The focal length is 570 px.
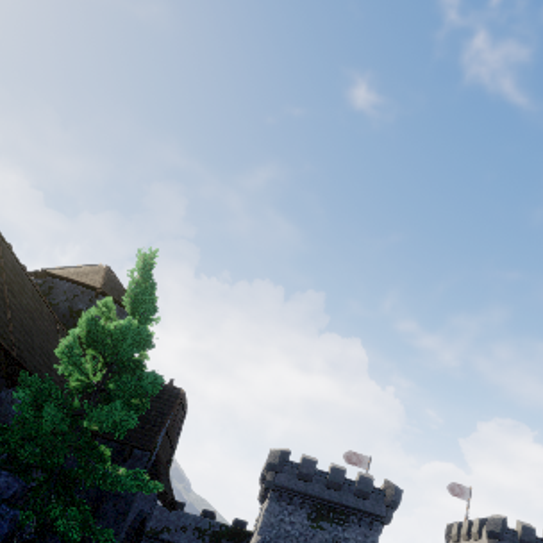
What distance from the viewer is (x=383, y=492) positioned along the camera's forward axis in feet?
151

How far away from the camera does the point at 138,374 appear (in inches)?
559

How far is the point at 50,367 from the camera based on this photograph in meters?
18.9

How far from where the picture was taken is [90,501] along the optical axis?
21578 mm

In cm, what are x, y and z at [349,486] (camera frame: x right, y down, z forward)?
(671, 1841, 4612)

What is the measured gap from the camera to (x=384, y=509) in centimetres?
4534

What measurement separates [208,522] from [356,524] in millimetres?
12508

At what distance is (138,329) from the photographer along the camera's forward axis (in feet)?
48.5

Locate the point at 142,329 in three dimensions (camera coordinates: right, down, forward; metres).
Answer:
(-3.12, 1.56, 14.64)

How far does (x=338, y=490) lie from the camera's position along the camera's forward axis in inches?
1796

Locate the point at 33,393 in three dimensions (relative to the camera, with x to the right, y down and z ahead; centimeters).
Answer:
(-495, 269, 1255)

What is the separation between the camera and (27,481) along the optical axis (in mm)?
13008

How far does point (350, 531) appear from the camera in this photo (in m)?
44.8
